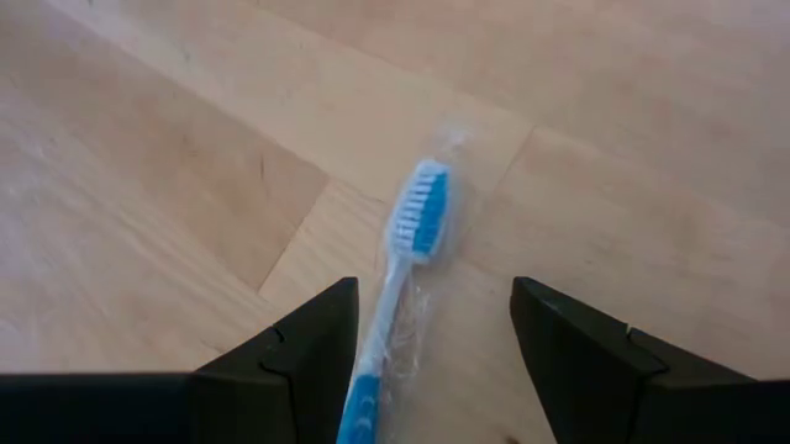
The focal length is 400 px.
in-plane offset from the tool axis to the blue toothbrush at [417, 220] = 0.5 cm left; 1.5 cm up
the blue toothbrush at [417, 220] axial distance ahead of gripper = 1.5 cm
